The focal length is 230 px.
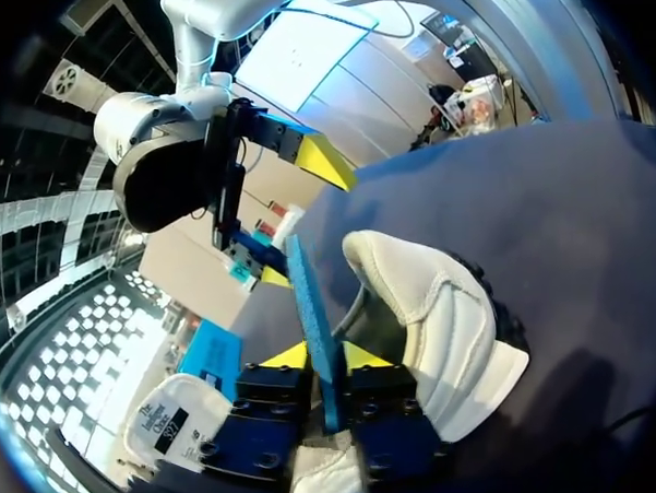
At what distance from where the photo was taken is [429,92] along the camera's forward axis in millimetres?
1849

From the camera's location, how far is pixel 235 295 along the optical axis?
2357 millimetres

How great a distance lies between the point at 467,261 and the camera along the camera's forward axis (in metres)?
0.178

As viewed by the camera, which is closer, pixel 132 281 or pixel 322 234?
pixel 322 234

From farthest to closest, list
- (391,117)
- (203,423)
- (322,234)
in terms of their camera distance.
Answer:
1. (391,117)
2. (322,234)
3. (203,423)

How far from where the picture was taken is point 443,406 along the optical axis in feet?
0.240

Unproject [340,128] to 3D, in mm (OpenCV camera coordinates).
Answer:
(114, -1113, 1977)

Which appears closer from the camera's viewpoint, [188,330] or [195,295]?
[195,295]

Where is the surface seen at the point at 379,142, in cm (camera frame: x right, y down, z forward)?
(51.8, -105.3, 213.5)

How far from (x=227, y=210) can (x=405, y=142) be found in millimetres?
2470

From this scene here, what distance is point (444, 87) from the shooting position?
1730mm

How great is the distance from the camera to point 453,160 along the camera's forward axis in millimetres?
279

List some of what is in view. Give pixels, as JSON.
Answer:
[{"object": "insole", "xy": [312, 314]}]

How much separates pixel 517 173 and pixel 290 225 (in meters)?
1.621

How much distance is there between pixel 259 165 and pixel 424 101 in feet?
6.398

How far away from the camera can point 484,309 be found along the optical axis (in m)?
0.083

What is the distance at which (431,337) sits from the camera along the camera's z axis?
0.075m

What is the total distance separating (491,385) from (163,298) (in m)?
4.867
